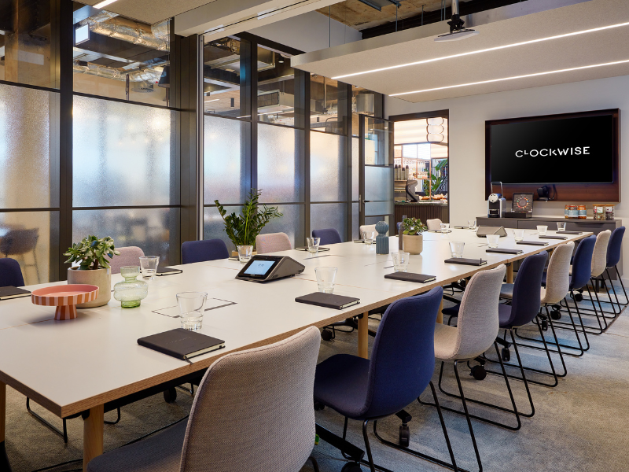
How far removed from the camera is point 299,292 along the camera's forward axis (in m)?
2.27

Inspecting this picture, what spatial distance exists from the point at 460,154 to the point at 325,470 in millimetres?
6925

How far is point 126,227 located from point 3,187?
122cm

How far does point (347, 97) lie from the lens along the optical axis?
25.9 feet

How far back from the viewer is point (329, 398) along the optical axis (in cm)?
184

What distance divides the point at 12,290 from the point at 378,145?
6.85 m

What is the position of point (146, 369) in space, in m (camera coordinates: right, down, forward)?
(-0.43, 0.34, 1.24)

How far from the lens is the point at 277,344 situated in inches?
45.2

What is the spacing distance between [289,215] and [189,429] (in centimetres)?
581

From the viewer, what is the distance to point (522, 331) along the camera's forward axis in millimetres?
4593

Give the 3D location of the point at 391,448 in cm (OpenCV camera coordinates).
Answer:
(37, 104, 241)

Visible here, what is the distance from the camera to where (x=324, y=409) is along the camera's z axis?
9.32ft

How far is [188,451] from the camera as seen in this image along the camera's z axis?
108cm

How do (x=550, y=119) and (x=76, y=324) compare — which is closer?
(x=76, y=324)

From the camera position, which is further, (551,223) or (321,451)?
(551,223)

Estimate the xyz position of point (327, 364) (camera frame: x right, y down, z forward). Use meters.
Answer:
(0.06, 0.57, 2.17)

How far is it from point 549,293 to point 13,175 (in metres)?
4.37

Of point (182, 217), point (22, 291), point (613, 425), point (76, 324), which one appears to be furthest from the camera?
point (182, 217)

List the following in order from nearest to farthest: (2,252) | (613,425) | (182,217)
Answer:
(613,425) → (2,252) → (182,217)

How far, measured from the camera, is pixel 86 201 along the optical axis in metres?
4.67

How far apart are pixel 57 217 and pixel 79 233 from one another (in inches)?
10.0

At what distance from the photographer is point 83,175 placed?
4.63m

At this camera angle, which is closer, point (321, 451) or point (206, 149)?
point (321, 451)
